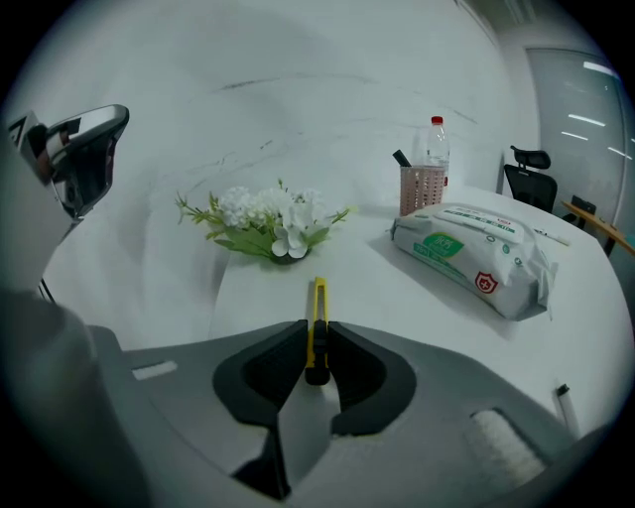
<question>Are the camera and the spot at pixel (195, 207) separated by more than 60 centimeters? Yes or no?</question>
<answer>No.</answer>
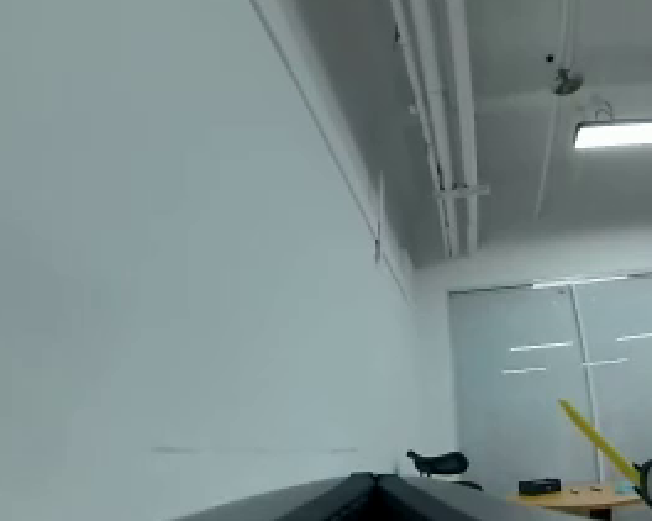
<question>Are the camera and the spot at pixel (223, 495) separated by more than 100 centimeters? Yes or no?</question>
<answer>No.</answer>
